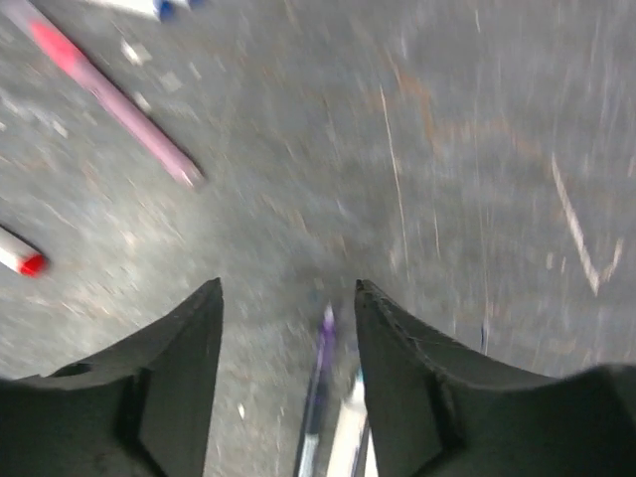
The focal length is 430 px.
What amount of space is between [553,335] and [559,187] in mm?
73

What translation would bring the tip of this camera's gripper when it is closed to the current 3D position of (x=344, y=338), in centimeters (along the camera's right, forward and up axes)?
(2.3, 6.5, -3.2)

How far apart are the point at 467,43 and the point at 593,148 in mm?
81

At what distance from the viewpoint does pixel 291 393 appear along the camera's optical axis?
21.3 centimetres

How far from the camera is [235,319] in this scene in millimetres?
211

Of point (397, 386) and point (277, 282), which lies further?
point (277, 282)

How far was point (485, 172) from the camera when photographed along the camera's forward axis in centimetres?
21.4

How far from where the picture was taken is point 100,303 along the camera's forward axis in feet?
0.68

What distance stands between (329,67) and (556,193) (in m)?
0.13

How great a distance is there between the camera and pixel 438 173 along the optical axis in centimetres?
21.3

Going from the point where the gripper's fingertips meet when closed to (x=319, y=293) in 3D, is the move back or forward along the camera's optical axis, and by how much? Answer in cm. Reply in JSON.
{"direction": "forward", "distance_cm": 6.3}

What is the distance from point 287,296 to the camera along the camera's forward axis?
0.694ft

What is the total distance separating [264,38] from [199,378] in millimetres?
167

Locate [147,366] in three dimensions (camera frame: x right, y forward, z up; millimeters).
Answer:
(-30, 73, -22)

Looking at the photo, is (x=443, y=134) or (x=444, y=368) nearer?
(x=444, y=368)

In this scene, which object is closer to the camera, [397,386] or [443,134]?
[397,386]

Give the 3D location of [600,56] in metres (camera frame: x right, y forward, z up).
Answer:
(0.137, 0.215, 0.088)

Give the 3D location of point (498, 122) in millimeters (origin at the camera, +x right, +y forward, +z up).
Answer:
(87, 214, 56)

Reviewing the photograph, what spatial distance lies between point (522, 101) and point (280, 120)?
4.64 inches

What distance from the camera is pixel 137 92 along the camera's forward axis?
0.669 feet

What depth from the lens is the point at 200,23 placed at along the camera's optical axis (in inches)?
8.03

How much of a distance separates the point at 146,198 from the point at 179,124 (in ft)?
0.13

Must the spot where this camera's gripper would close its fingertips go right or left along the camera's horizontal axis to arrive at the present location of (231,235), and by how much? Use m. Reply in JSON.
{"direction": "left", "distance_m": 0.033}

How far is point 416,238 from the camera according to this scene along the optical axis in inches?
8.42

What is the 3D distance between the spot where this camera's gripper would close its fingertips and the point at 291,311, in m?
0.07
